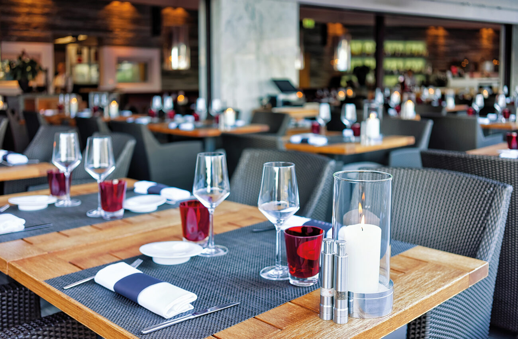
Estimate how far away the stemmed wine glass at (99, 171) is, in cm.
181.8
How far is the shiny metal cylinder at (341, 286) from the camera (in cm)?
93.9
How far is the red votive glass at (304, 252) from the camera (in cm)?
114.6
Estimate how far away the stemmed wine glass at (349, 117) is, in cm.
428.9
